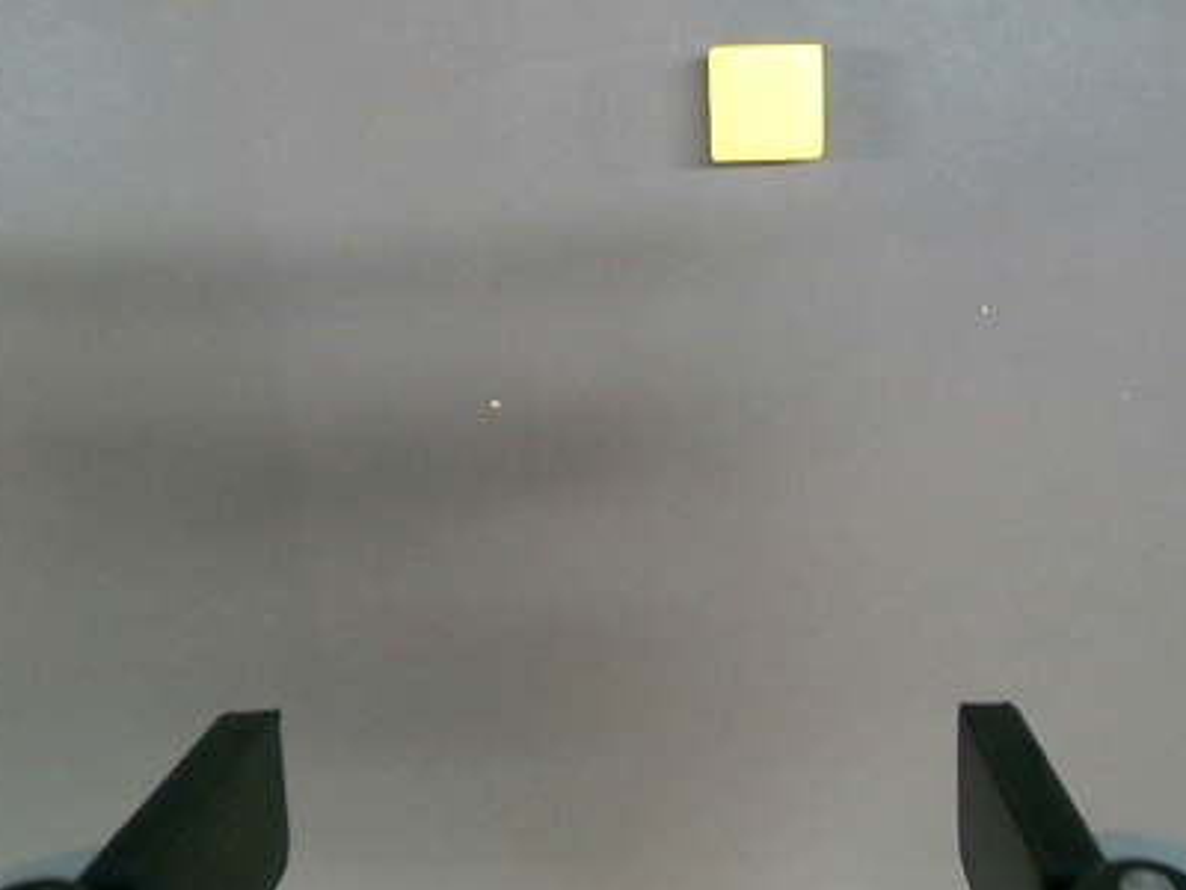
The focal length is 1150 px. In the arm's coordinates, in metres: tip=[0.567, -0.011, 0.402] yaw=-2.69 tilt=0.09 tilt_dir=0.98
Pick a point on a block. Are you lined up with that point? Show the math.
Block: pixel (769, 102)
Spot straight below the gripper: (729, 301)
Gap right in the image ≈ 0.020 m
Gap up in the image ≈ 0.094 m
Image right, in the arm's axes = (cos(yaw), sin(yaw)) = (cos(-2.69), sin(-2.69)) = (-0.900, -0.436)
Image up, in the arm's axes = (-sin(yaw), cos(yaw)) = (0.436, -0.900)
Move = gap right · image right + gap up · image up = 0.020 · (-0.900, -0.436) + 0.094 · (0.436, -0.900) = (0.023, -0.093) m
Target = tip + move = (0.567, -0.011) + (0.023, -0.093) = (0.590, -0.104) m
Distance to move = √(0.023² + (-0.093)²) = 0.096 m
Lined up (within 0.02 m)? 0.096 ≥ 0.02, so no
